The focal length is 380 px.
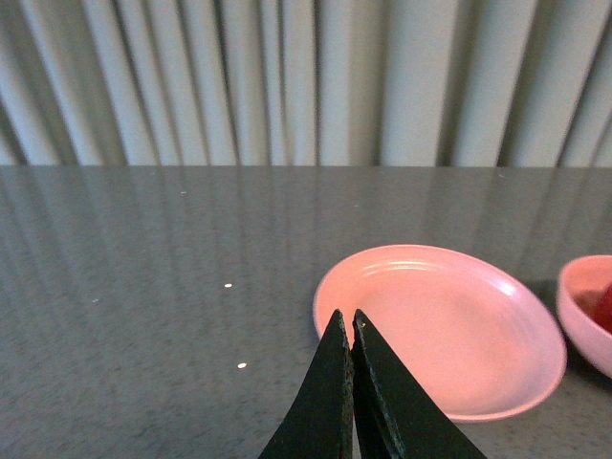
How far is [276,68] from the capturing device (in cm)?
58.7

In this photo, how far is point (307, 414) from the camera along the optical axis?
0.211 ft

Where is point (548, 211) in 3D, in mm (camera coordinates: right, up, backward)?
(355, 34, -553)

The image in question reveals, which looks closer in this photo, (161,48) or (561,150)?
(161,48)

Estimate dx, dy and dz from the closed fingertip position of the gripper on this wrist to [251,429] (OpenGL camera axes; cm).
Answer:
(-4.6, -11.1, -15.7)

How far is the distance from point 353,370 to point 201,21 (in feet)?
1.967

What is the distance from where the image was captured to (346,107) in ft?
2.028

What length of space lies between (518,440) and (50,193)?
67.7 cm

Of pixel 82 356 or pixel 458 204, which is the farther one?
pixel 458 204

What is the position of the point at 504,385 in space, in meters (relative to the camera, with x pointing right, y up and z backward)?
(0.148, -0.113, -0.282)

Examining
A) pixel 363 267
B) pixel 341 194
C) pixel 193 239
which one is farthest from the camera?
pixel 341 194

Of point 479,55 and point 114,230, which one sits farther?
point 479,55

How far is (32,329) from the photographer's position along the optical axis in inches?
13.40

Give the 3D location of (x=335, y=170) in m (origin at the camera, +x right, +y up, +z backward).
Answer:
(0.053, 0.116, -0.689)

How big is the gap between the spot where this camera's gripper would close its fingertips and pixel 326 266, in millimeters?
327

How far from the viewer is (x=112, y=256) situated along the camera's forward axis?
1.461 feet

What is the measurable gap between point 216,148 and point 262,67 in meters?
0.157

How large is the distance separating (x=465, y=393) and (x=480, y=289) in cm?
11.8

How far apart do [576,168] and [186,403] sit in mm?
747

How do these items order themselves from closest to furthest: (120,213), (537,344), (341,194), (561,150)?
1. (537,344)
2. (120,213)
3. (341,194)
4. (561,150)

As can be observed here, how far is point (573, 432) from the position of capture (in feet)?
0.846

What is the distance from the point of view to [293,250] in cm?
45.9

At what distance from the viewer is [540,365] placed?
0.282 metres

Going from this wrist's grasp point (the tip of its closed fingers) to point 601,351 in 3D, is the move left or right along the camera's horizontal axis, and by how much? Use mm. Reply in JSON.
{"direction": "right", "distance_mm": 198}

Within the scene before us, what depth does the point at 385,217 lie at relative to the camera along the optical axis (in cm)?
53.4

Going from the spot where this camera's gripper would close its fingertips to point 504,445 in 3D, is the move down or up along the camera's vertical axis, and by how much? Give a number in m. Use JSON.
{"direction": "down", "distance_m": 0.118}

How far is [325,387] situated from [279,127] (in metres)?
0.608
